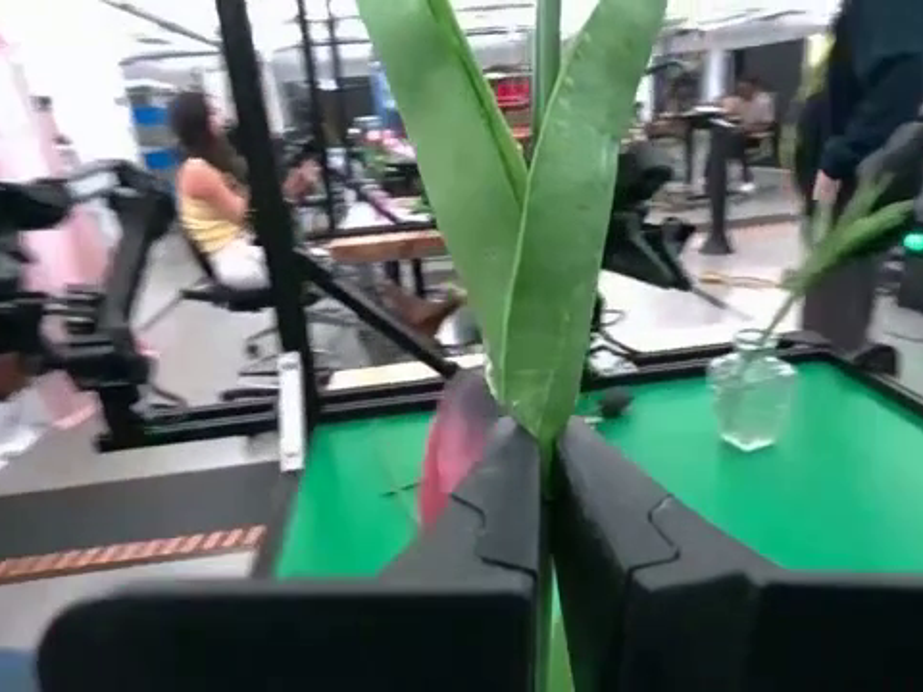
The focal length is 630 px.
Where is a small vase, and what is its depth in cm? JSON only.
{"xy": [748, 375], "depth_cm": 67.9}
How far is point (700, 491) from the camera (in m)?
0.649
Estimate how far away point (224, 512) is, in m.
2.462
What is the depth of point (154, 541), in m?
2.341
